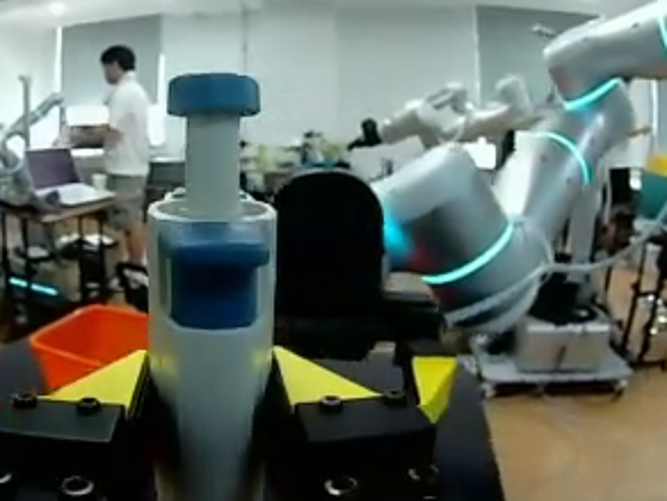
estimated depth of the pipette at (211, 401): 9 centimeters
distance from camera to the point at (197, 412): 9 centimeters
camera distance the point at (544, 19) minus the point at (220, 385): 458 centimeters
sensor-to-point at (387, 108) distance: 498 centimeters
